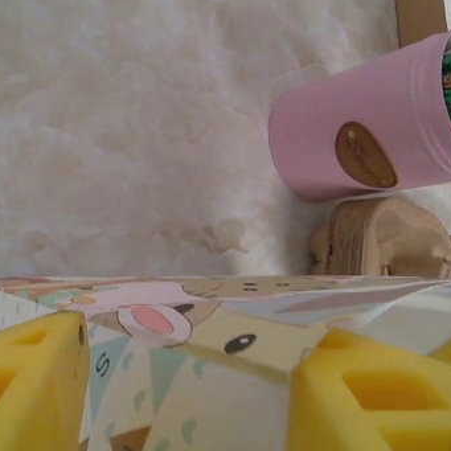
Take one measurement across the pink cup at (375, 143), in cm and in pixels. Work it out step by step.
Actual size ≈ 9.2 cm
Edges: (353, 69), (389, 189)
Size in the image = √((389 − 353)² + (189 − 69)²) = 125 px
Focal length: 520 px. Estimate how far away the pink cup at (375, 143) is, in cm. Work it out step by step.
Distance = focal length × actual size / size in the image = 520 × 9.2 / 125 = 38.3 cm
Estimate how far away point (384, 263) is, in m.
0.395
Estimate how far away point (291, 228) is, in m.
0.438
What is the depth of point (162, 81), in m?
0.397
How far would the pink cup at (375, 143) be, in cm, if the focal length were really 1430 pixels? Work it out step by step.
Distance = focal length × actual size / size in the image = 1430 × 9.2 / 125 = 105.2 cm
